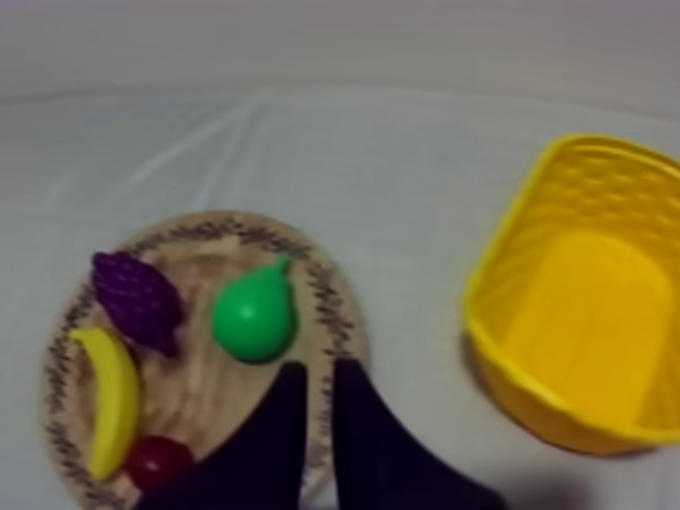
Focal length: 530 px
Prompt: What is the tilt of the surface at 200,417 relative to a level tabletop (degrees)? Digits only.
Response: 2

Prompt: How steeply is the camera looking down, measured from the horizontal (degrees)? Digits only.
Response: 56

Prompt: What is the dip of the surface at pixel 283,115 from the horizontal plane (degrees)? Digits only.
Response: 0

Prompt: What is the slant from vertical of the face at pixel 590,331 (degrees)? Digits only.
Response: 89

